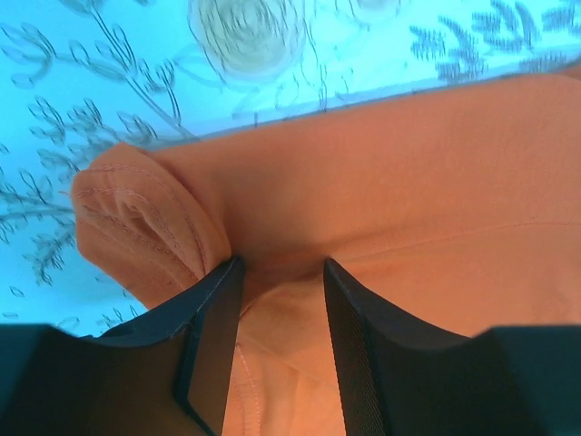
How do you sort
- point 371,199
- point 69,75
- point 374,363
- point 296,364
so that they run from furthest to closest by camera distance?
point 296,364 > point 371,199 > point 69,75 > point 374,363

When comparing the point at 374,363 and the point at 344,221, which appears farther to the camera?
the point at 344,221

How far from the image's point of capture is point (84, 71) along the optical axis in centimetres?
11.0

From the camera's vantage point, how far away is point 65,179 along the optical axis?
0.407ft

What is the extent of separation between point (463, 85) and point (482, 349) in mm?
125

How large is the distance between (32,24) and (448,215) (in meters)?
0.163

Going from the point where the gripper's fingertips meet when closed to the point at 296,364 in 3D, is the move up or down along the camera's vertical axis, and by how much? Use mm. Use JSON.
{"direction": "down", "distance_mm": 52}

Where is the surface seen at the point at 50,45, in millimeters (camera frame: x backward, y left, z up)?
(-105, 70, 53)

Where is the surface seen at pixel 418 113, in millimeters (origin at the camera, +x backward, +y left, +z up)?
(-132, -50, 40)

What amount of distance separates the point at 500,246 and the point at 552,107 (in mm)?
63

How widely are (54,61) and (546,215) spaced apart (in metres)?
0.205

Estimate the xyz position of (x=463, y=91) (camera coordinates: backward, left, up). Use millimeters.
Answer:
(-131, -67, 48)

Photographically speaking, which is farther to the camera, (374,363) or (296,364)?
(296,364)

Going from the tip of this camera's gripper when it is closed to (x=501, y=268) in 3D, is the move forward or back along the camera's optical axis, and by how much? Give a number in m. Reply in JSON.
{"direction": "forward", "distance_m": 0.024}

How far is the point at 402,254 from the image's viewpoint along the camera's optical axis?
0.515 ft

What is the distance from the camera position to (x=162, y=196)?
12.0cm

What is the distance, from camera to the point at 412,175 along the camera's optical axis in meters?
0.143

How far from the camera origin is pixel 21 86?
0.109m

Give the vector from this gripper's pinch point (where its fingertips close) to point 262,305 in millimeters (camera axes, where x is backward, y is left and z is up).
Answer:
(-8, 8, -19)

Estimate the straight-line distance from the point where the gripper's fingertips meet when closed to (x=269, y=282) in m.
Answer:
0.010

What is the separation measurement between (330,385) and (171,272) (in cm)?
10.9

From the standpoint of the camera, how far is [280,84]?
0.121 meters

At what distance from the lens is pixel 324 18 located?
114 millimetres

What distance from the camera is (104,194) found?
11.9cm

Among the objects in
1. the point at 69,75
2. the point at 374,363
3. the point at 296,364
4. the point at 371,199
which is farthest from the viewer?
the point at 296,364

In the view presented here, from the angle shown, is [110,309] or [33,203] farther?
[110,309]

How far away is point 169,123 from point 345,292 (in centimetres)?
8.0
